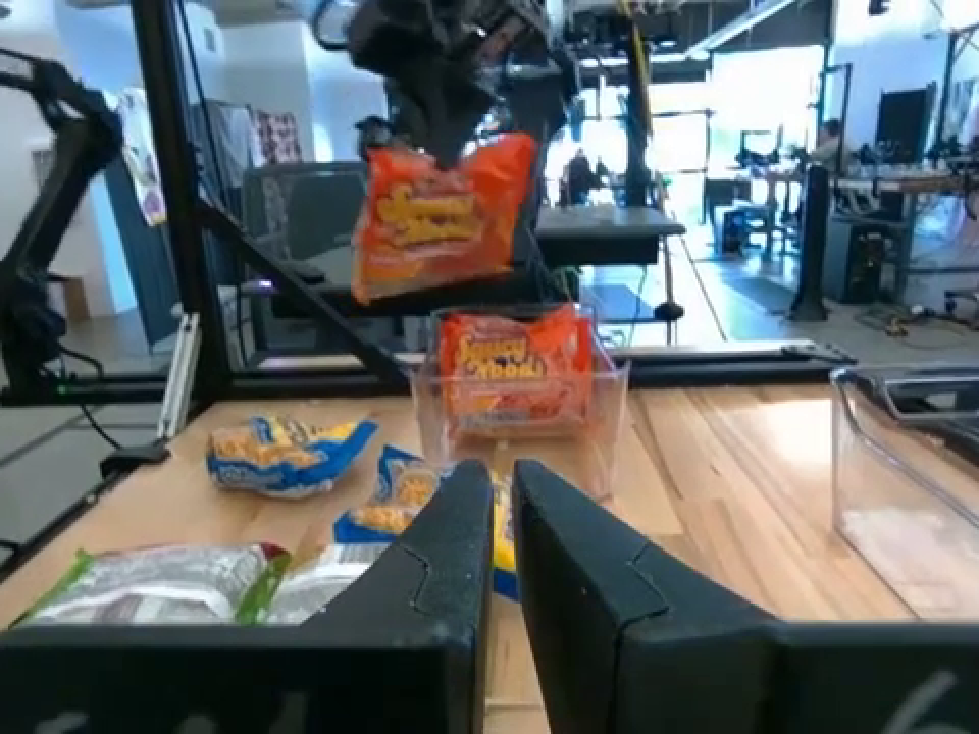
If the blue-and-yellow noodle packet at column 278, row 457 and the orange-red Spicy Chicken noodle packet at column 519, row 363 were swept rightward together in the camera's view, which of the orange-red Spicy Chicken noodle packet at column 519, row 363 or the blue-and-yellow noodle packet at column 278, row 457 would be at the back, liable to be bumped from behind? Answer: the blue-and-yellow noodle packet
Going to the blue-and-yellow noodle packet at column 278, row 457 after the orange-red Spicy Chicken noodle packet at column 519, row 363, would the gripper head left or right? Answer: left
